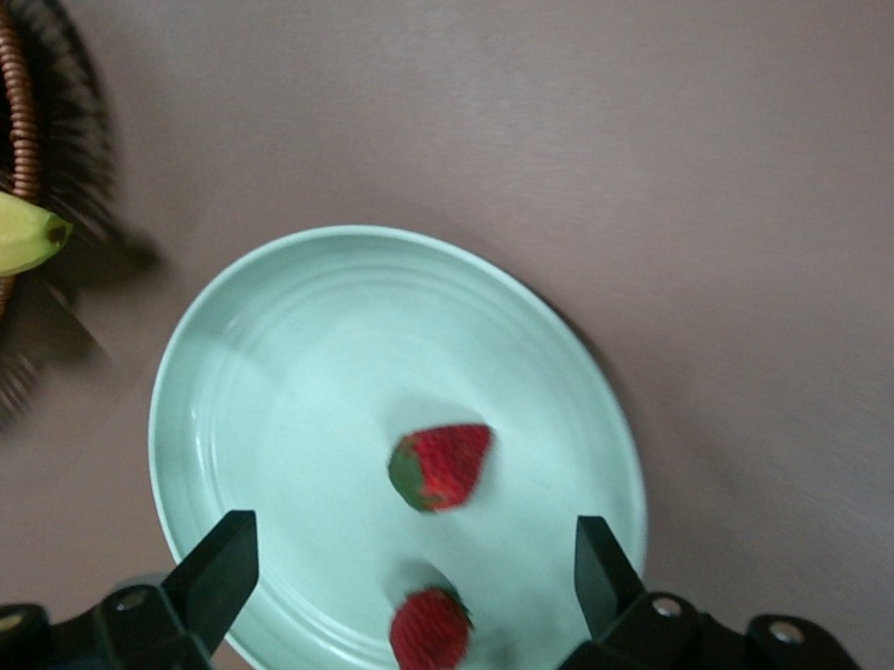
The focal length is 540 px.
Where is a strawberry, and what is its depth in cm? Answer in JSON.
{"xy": [436, 464], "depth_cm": 18.4}
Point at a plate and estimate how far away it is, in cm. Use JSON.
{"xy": [345, 338], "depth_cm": 21.5}
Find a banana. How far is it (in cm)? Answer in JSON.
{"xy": [35, 233], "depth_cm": 19.5}
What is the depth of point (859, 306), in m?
0.166
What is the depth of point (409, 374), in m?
0.209
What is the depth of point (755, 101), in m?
0.166
